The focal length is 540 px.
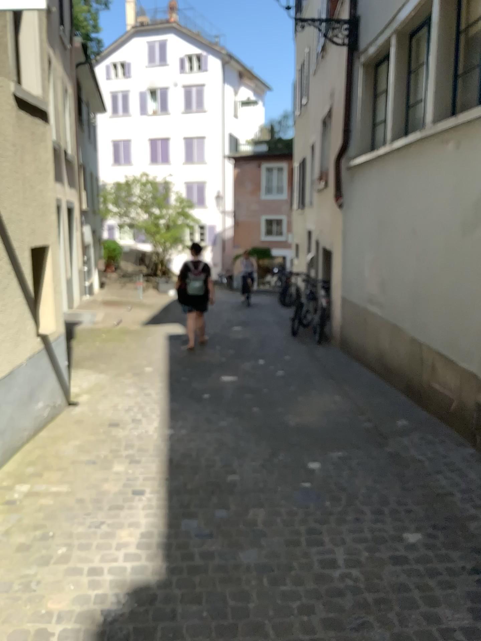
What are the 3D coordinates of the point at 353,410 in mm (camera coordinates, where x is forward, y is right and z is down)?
(4938, 1019, 840)

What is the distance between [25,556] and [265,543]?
1161 millimetres

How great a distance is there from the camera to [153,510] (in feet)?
9.96

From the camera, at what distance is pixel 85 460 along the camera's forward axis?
377 centimetres

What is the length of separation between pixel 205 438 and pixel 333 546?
173cm

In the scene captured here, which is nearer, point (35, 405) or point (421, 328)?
point (35, 405)

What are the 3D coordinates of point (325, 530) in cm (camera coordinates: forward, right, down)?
(285, 44, 112)

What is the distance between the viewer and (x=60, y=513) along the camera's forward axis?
9.84ft

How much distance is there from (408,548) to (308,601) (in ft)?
2.26

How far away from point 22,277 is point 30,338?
0.47 metres

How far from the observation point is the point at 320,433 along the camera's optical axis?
438cm

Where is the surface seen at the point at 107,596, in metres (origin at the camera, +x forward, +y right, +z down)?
(2.30, -0.57, 1.18)

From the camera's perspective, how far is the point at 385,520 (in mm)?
2961

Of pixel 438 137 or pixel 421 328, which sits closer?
pixel 438 137

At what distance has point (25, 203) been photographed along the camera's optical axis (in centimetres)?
426

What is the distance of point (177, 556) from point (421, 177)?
12.0 feet

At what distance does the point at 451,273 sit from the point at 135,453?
281cm

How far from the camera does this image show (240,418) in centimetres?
477

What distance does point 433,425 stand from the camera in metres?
4.37

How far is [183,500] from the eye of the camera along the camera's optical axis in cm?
316
